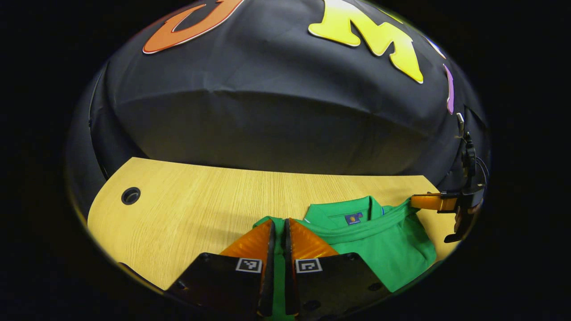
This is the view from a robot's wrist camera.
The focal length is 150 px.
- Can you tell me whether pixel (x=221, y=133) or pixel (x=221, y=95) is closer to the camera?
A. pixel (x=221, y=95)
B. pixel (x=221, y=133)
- A.
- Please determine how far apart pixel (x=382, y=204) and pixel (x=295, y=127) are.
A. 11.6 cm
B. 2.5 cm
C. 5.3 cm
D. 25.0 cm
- D.
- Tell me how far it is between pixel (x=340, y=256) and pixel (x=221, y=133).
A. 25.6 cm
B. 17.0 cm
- A.
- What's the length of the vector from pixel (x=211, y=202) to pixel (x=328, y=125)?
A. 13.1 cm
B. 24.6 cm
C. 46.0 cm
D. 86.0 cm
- B.
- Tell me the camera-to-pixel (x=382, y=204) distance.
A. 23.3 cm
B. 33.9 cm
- A.
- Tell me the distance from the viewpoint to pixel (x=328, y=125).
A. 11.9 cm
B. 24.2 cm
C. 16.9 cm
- B.
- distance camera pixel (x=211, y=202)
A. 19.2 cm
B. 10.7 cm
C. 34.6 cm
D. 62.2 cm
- A.
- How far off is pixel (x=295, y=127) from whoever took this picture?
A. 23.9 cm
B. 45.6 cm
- A.
